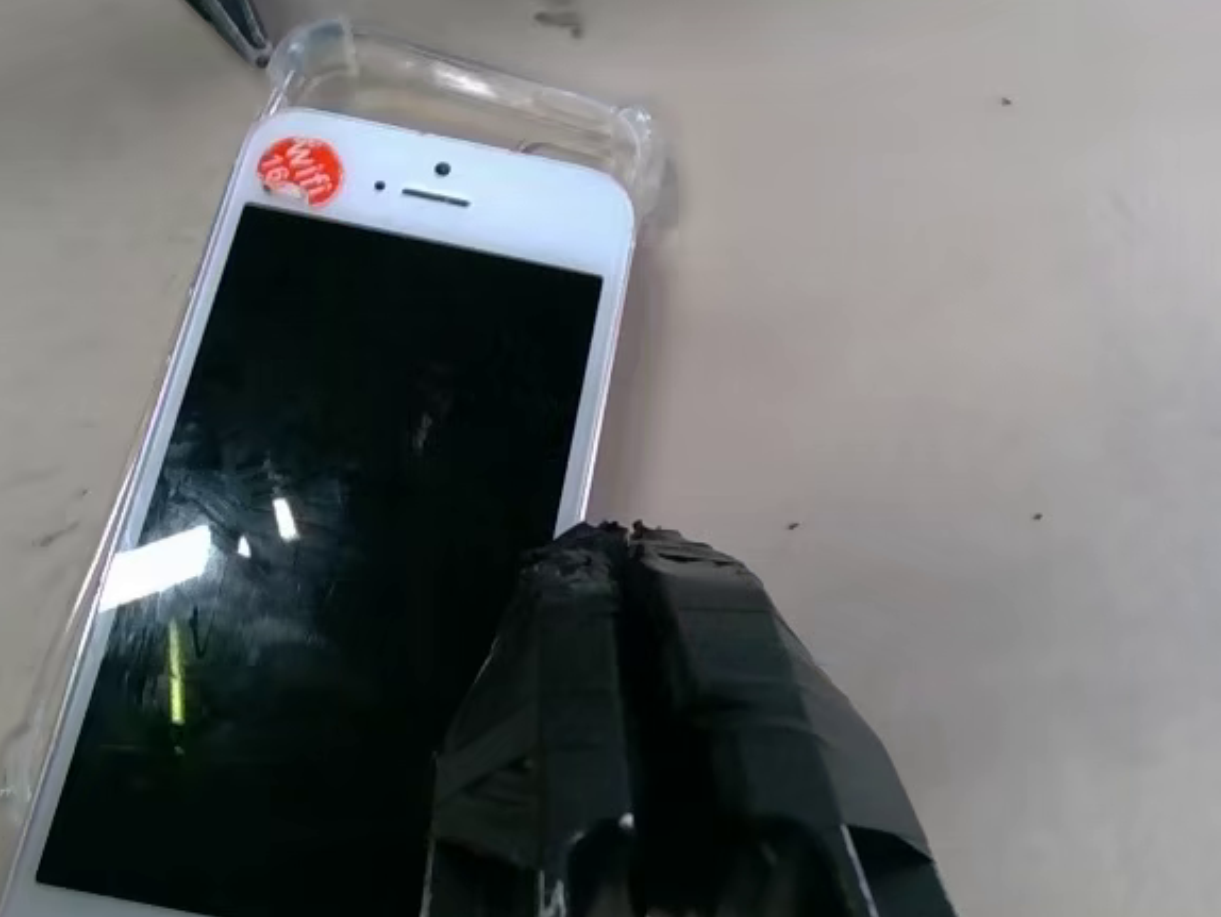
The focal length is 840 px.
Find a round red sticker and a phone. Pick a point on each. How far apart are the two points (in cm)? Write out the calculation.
Round red sticker: pixel (298, 167), depth ≈ 11.5 cm
Phone: pixel (375, 422), depth ≈ 10.8 cm
Offset in the image plane ≈ 3.8 cm
Depth offset = 11.5 - 10.8 = 0.7 cm
Distance = √(offset in the image plane² + depth offset²) = √(3.8² + 0.7²) = 3.9 cm
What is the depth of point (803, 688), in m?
0.065
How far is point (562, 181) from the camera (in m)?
0.117
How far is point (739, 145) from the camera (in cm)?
13.1
